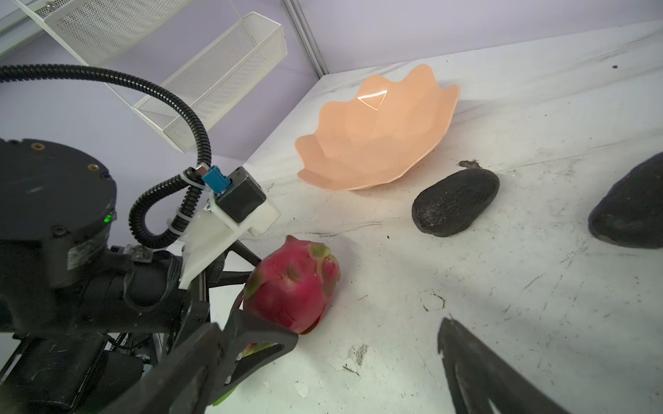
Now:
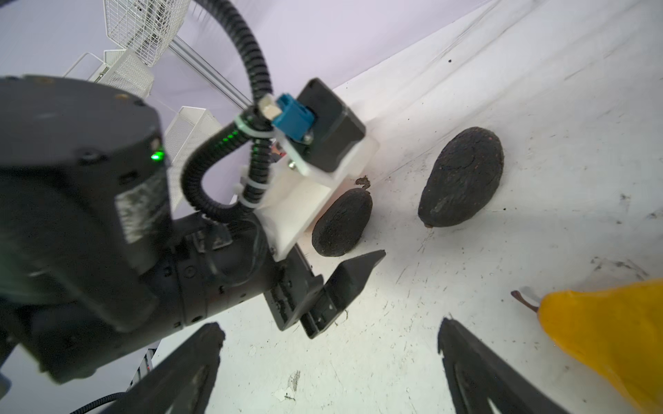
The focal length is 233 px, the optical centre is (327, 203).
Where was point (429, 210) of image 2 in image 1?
[617, 221]
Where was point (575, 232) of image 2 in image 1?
out of view
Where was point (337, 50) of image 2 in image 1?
[452, 14]
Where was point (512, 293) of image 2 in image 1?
out of view
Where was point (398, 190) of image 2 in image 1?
[528, 188]
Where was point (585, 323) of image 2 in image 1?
out of view
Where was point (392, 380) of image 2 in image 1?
hidden
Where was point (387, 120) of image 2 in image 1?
[510, 109]
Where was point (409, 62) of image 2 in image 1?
[546, 55]
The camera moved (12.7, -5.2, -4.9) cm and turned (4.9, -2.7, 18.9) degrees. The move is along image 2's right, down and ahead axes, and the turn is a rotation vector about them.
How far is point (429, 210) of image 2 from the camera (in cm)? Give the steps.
In image 1: (617, 221)
Lens distortion: small
Corrected for the turn = (617, 221) rotated by (-4.9, 2.7, -18.9) degrees = (637, 140)
Disparity in x = 637 − 429 = 208 px
Pixels from centre = 637 − 327 = 310 px
Depth = (focal length × move right − pixels from centre × move ahead) / disparity = (233 × 12.7 − 310 × (-4.9)) / 208 = (2959.1 − (-1519)) / 208 = 4478.1 / 208 = 21.5 cm
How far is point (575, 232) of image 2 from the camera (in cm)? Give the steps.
In image 1: out of view, so can't triangulate
Depth ≈ 16.5 cm
